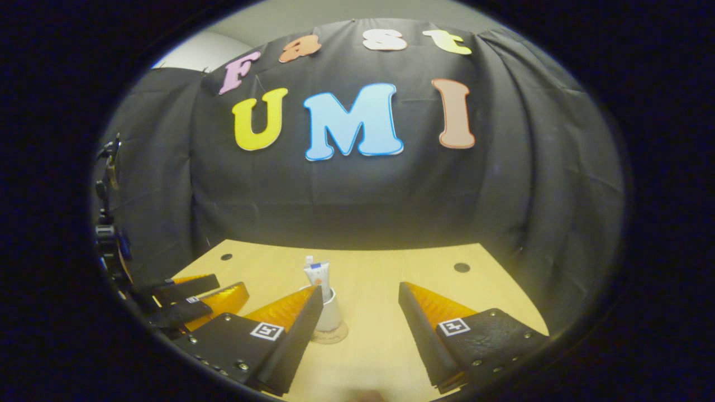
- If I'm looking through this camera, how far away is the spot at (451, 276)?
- The spot at (451, 276) appears at a camera distance of 45.2 centimetres.
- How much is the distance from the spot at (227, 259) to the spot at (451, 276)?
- A straight line from the spot at (227, 259) to the spot at (451, 276) would be 82.3 centimetres long.
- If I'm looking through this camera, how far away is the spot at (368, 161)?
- The spot at (368, 161) is at a depth of 59.0 centimetres.
